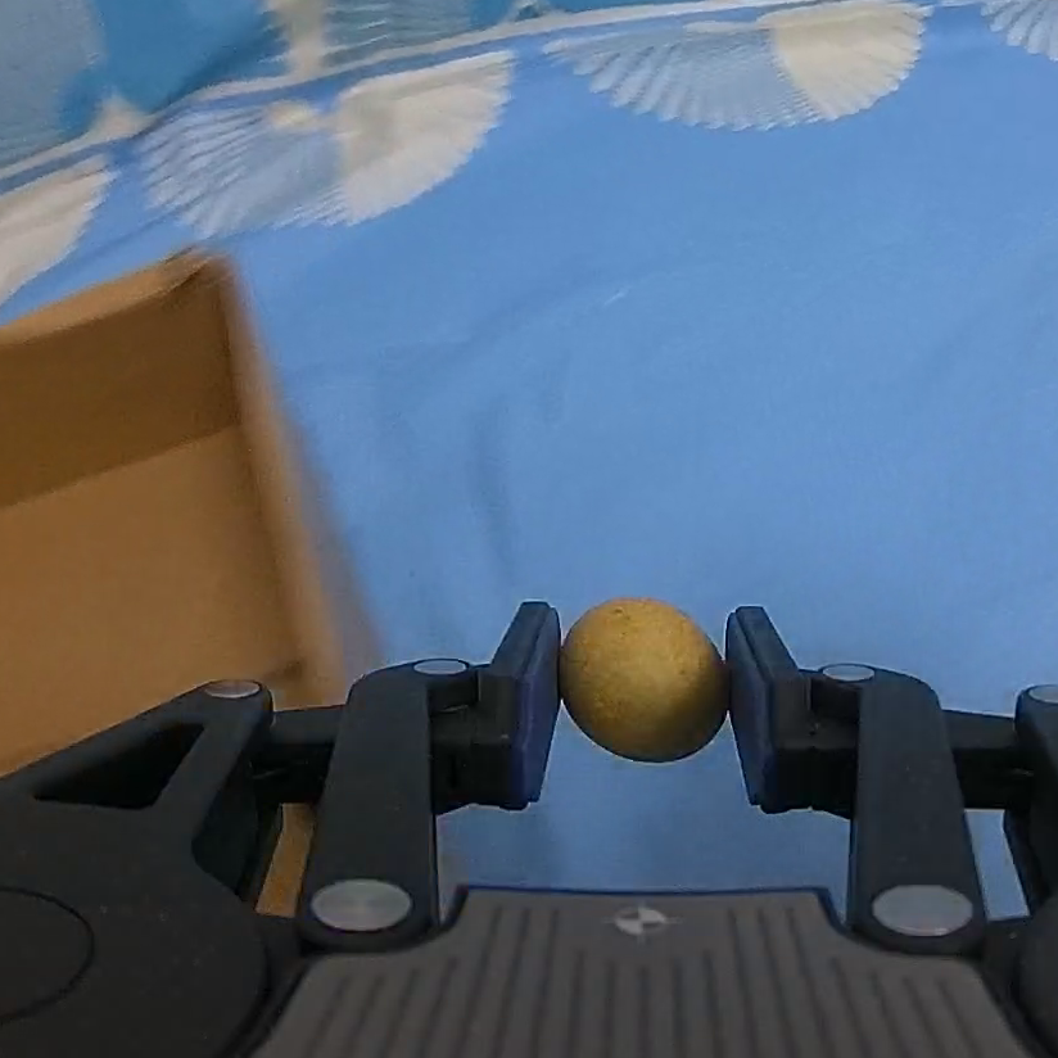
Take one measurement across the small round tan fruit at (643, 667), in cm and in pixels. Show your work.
Real span ≈ 2.3 cm
Edges: (643, 598), (643, 762)
Span in the image = 762 - 598 = 164 px
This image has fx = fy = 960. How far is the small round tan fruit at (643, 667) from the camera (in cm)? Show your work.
Distance from the camera = focal length * real span / span in the image = 960 * 2.3 / 164 = 13.5 cm
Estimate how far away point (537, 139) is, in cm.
57.6
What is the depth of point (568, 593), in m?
0.40
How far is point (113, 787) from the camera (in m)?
0.08
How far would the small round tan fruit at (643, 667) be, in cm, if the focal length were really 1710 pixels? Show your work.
Distance from the camera = focal length * real span / span in the image = 1710 * 2.3 / 164 = 24.0 cm
